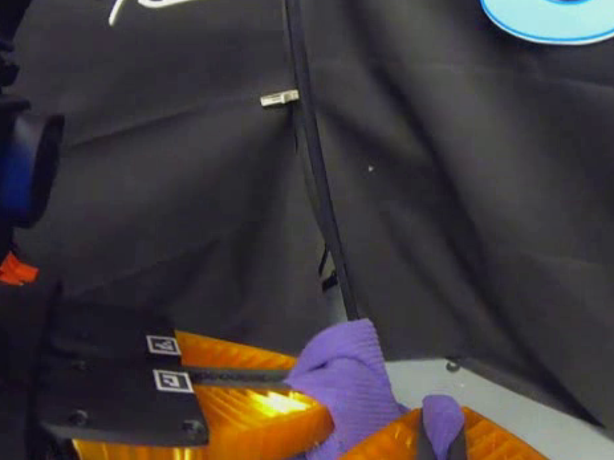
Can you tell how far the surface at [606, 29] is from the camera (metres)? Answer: 0.375
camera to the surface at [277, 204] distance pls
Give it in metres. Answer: 0.900
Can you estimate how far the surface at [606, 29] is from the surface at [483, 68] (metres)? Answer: 0.204
